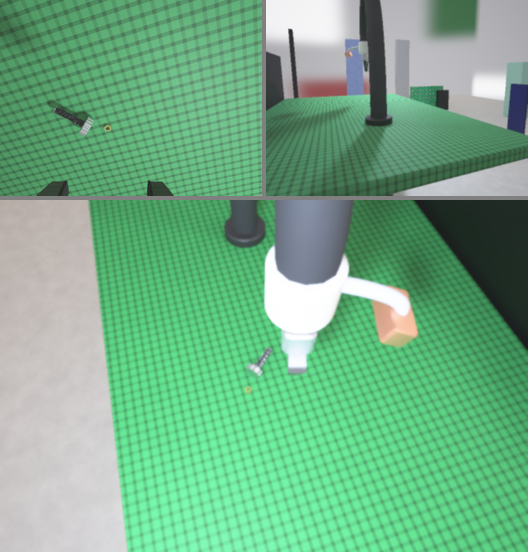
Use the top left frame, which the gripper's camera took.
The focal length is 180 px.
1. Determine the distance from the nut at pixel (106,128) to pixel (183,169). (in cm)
Around 15.7 cm, point to point.
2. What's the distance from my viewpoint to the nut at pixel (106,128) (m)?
Approximately 0.278 m.
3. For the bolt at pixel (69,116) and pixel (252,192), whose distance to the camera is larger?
Pixel (252,192), by depth.
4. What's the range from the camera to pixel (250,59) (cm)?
It's roughly 24.1 cm from the lens.
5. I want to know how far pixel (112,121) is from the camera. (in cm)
I'd estimate 27.6 cm.
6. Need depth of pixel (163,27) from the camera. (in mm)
225 mm or so.
